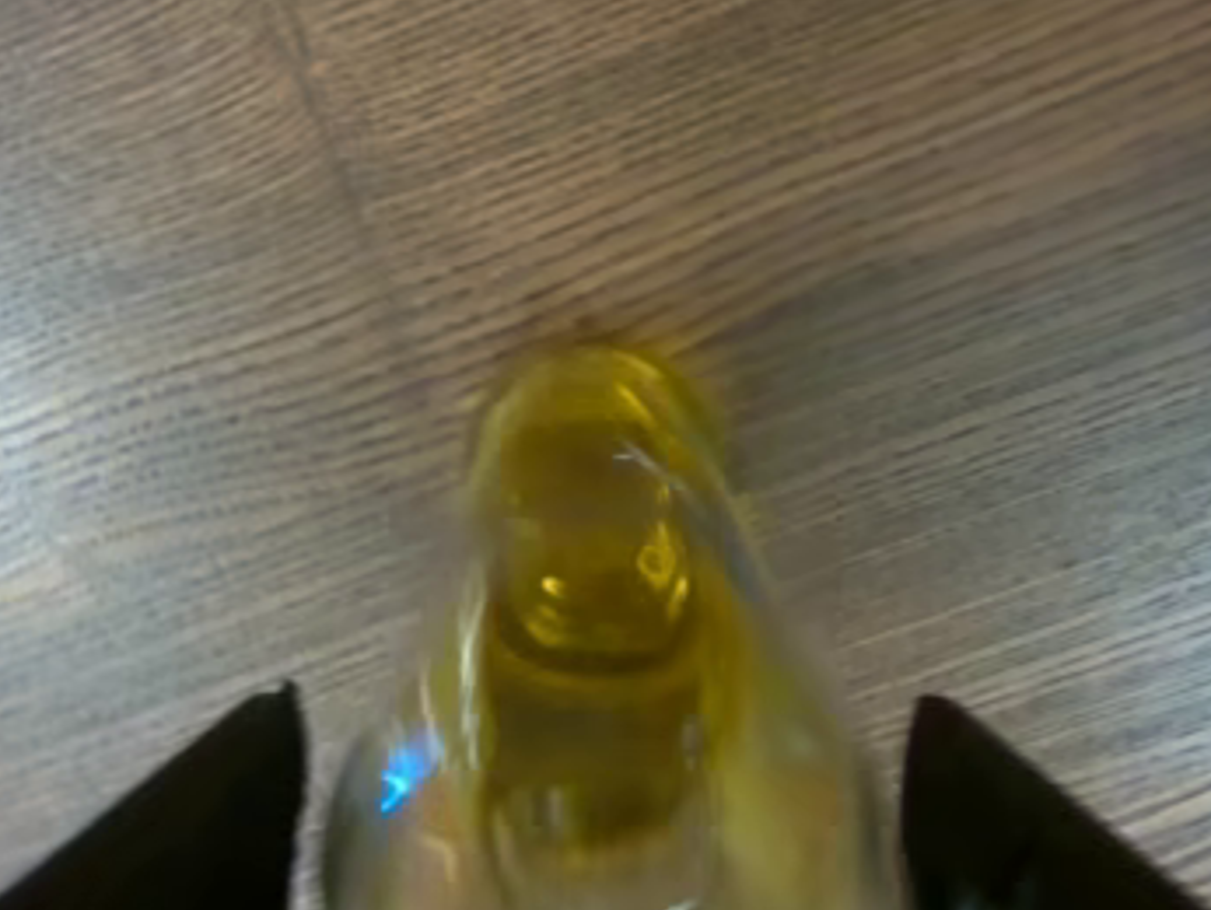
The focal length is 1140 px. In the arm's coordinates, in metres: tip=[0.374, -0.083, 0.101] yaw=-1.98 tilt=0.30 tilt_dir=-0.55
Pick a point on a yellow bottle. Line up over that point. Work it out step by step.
Yellow bottle: pixel (607, 803)
Going straight down, the gripper lands at: (577, 451)
Error right in the image ≈ 0.004 m
Error up in the image ≈ -0.058 m
Image right, in the arm's axes = (cos(yaw), sin(yaw)) = (cos(-1.98), sin(-1.98)) = (-0.398, -0.917)
Image up, in the arm's axes = (-sin(yaw), cos(yaw)) = (0.917, -0.398)
Move = error right × image right + error up × image up = 0.004 × (-0.398, -0.917) + (-0.058) × (0.917, -0.398) = (-0.055, 0.019) m
Goal = tip + move = (0.374, -0.083) + (-0.055, 0.019) = (0.319, -0.064) m
Distance to move = √((-0.055)² + 0.019²) = 0.058 m
Lined up already (within 0.02 m)? 0.058 ≥ 0.02, so no
